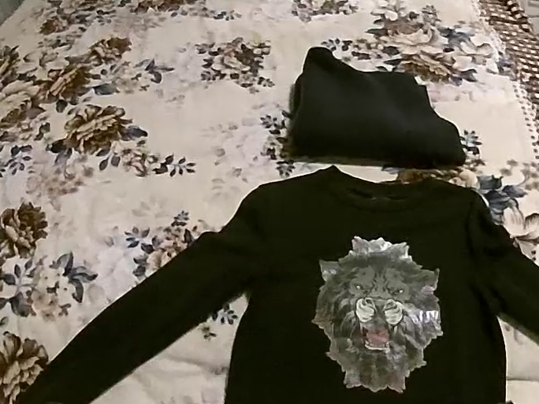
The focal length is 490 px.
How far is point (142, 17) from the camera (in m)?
1.298
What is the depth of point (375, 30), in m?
1.212
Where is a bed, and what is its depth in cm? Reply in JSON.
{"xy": [131, 140], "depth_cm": 101.4}
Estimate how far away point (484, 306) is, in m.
0.767
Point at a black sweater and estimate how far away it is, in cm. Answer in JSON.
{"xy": [352, 345], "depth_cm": 75.5}
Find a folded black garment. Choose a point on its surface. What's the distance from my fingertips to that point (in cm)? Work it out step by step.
Where the fingertips would meet: pixel (282, 389), depth ≈ 13.1 cm
Folded black garment: pixel (372, 116), depth ≈ 91.0 cm
Ahead = object depth − fingertip depth = 91.0 − 13.1 = 77.9 cm
Right of the fingertips ≈ 17.4 cm
Down from the fingertips ≈ -32.1 cm
Straight-line distance = √(ahead² + right² + down²) = √(77.9² + 17.4² + (-32.1)²) = 86.0 cm
